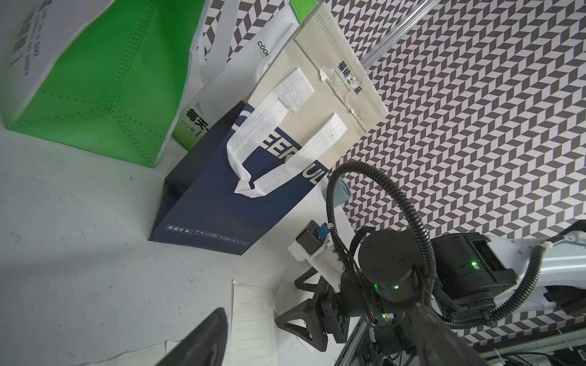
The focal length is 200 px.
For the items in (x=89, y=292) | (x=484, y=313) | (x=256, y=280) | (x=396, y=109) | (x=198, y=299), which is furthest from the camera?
(x=396, y=109)

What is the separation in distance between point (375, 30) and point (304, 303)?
2.708ft

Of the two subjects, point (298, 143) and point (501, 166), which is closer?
point (298, 143)

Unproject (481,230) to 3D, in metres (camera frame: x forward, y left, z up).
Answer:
(0.637, -0.526, -0.096)

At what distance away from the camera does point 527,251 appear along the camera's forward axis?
23.7cm

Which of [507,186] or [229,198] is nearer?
[229,198]

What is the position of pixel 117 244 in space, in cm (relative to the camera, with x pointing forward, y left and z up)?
(20.6, 19.5, -4.5)

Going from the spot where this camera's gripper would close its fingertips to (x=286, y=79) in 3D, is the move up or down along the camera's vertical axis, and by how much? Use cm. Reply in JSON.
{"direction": "up", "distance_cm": 14.3}

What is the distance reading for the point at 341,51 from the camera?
0.558 ft

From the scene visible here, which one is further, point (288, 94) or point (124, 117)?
point (124, 117)

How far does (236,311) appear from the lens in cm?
26.9

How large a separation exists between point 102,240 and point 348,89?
27.4 centimetres

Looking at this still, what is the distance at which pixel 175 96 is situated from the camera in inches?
8.35

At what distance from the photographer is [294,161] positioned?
0.695 ft

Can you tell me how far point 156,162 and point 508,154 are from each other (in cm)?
85.3

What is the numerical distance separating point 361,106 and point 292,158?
0.087 m

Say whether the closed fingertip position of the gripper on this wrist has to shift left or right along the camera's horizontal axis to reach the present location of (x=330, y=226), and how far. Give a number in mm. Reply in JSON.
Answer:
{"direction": "right", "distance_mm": 23}

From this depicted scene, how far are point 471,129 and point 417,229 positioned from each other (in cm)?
68.7

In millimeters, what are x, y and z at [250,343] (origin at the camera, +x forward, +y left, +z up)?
(262, 79, -176)

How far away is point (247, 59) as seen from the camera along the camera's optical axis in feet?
0.893

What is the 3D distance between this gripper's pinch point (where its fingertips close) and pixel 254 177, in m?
0.155

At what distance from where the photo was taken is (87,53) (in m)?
0.173

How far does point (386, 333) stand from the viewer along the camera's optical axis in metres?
0.440

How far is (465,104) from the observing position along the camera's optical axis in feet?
2.137

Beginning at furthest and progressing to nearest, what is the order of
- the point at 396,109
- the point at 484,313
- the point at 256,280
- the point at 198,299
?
1. the point at 396,109
2. the point at 256,280
3. the point at 198,299
4. the point at 484,313

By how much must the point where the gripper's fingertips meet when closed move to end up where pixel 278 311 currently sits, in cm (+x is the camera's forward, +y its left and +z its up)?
(22.7, 5.2, -11.8)

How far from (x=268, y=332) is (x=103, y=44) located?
0.342 m
